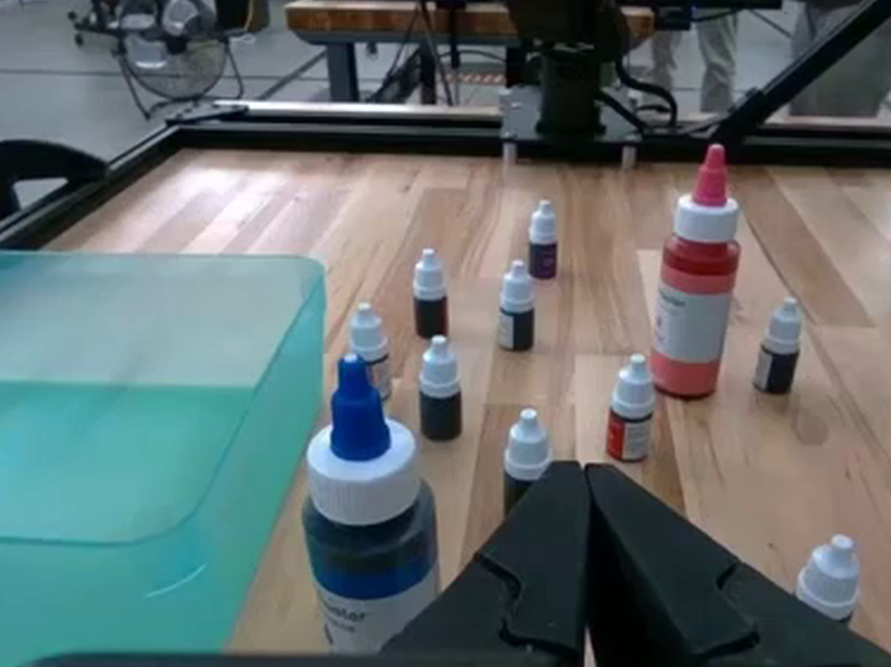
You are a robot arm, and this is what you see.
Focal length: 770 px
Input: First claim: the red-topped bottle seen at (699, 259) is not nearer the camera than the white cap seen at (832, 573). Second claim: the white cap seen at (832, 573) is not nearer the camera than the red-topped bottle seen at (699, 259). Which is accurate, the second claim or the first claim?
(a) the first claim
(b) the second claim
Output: (a) the first claim
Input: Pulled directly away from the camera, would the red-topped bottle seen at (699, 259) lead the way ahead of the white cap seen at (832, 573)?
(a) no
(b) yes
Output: (b) yes
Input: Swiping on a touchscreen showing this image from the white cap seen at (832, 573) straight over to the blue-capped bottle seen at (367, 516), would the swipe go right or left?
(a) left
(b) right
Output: (a) left
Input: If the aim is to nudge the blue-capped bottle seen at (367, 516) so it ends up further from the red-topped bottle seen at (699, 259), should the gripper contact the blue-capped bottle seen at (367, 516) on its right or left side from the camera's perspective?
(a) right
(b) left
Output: (a) right
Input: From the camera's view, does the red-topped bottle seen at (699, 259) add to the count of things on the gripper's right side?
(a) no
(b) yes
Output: (b) yes
